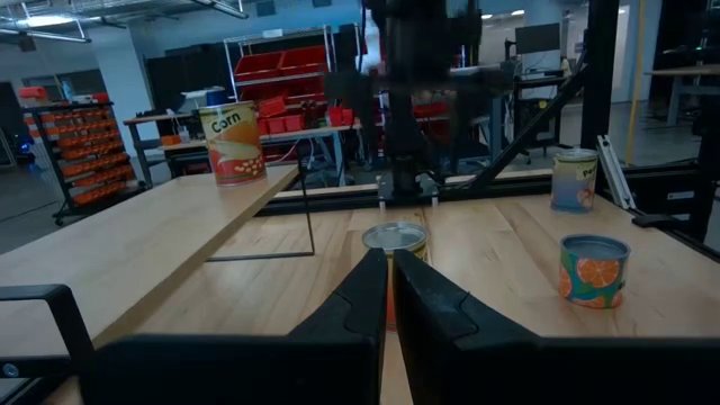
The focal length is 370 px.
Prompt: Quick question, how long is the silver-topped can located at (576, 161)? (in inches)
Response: Roughly 4.2 inches

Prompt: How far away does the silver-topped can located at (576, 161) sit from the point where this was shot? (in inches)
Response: Roughly 23.8 inches

